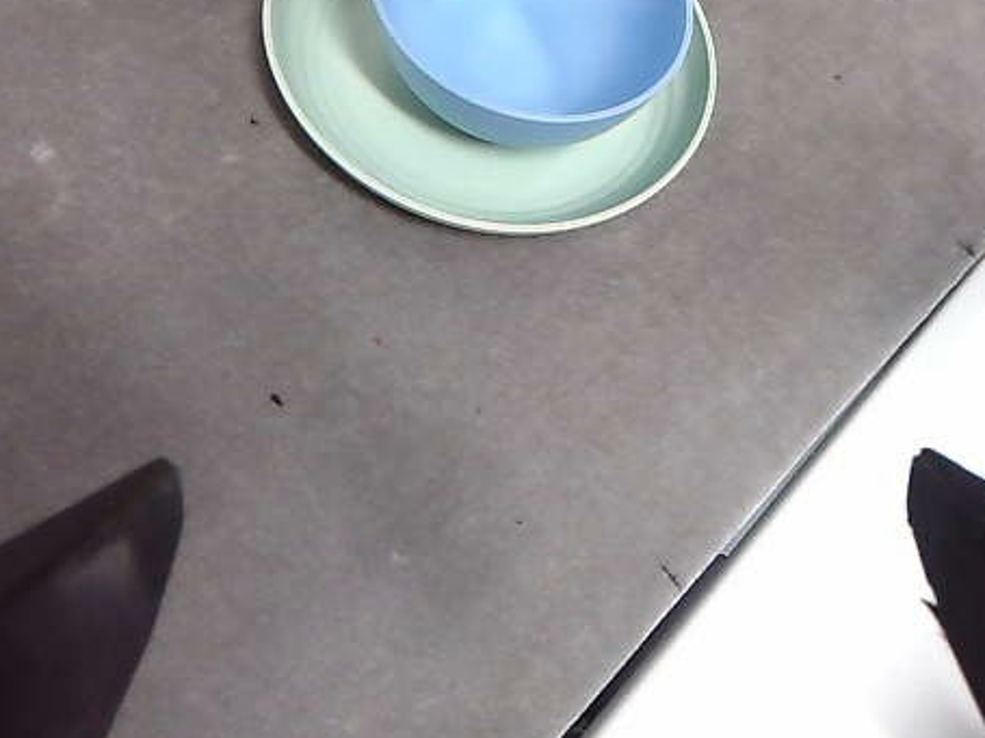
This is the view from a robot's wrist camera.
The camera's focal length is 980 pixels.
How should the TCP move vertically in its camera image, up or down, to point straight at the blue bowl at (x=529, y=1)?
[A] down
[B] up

[B] up

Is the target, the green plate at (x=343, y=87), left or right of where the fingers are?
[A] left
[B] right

[A] left

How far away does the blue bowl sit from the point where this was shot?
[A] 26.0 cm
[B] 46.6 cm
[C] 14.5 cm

[B] 46.6 cm

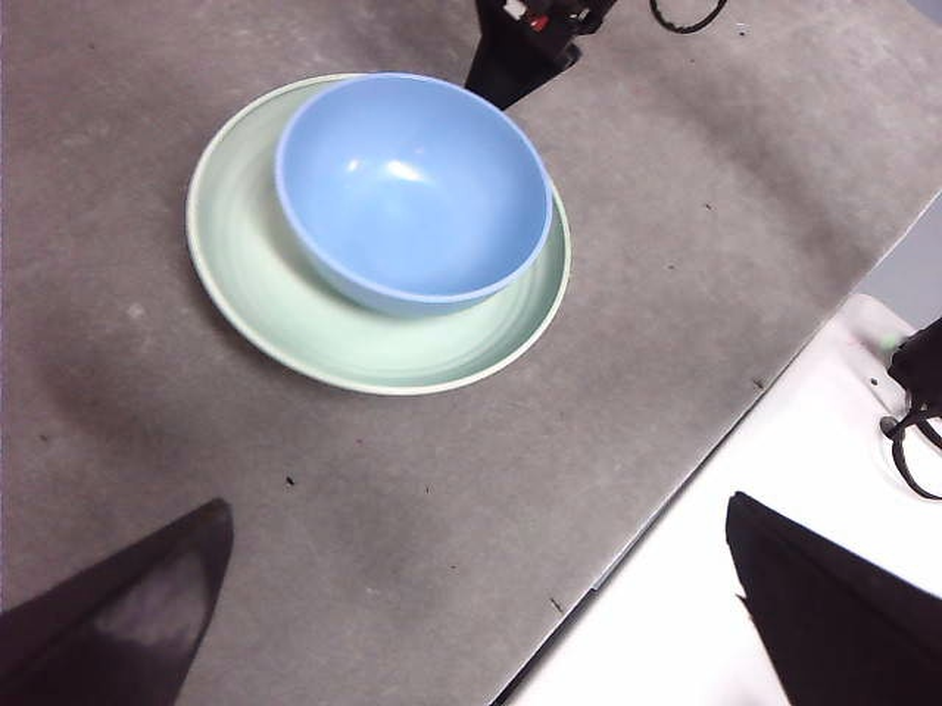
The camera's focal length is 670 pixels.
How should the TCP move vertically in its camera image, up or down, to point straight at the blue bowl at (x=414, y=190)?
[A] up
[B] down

[A] up

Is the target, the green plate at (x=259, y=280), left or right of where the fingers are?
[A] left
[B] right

[A] left

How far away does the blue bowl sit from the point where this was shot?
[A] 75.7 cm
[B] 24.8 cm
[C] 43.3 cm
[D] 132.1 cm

[C] 43.3 cm

